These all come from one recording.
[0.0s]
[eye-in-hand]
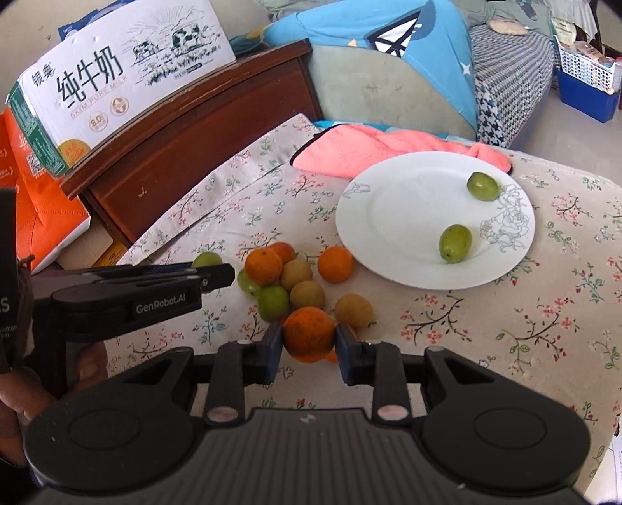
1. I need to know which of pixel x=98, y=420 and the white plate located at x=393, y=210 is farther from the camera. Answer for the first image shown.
white plate located at x=393, y=210
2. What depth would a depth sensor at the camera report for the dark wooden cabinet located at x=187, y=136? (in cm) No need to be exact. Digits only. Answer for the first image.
39
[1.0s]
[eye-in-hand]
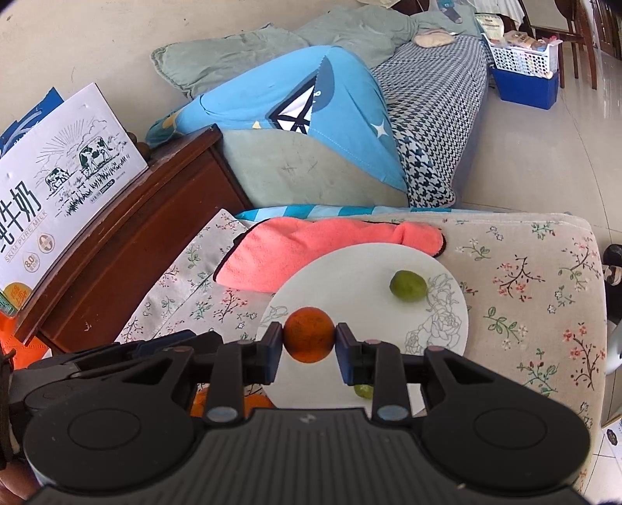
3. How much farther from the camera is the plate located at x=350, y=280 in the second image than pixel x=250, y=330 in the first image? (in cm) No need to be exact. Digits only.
6
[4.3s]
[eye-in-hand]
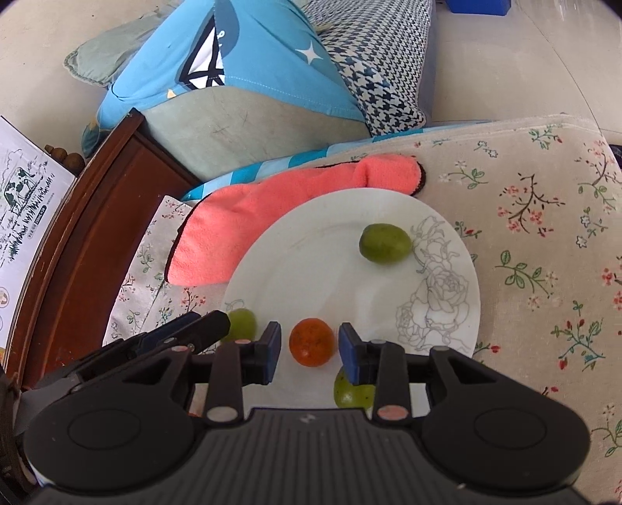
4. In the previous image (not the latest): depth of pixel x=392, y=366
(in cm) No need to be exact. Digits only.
8
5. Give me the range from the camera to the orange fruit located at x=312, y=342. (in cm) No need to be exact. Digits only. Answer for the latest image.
16
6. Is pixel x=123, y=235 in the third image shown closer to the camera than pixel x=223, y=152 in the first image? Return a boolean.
true
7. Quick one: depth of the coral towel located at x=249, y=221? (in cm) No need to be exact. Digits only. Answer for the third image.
28
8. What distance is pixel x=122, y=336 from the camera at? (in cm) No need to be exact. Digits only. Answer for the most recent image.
34
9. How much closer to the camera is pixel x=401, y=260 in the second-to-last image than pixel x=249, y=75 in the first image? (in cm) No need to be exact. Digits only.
11
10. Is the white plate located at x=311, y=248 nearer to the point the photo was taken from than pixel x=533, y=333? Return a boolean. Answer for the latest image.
false
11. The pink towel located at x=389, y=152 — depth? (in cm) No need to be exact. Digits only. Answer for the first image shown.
34
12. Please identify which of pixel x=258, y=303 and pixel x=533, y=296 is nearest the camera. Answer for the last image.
pixel x=533, y=296
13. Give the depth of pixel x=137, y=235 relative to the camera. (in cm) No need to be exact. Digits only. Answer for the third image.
40
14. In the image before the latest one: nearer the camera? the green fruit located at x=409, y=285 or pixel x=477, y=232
green fruit located at x=409, y=285
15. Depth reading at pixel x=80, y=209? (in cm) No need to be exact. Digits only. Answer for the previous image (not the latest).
36
